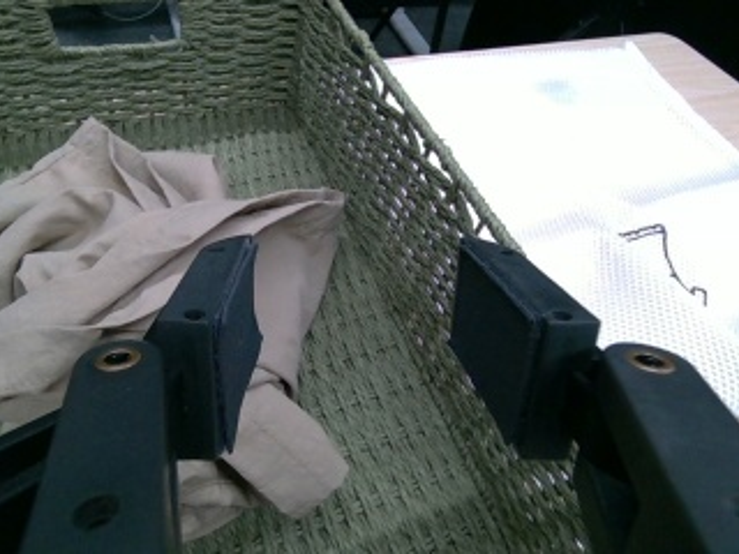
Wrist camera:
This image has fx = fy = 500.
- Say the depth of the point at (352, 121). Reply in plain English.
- Depth: 317 mm.
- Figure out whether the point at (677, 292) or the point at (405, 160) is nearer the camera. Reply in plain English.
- The point at (405, 160) is closest.
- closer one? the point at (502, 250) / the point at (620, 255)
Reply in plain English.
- The point at (502, 250), by the look of it.
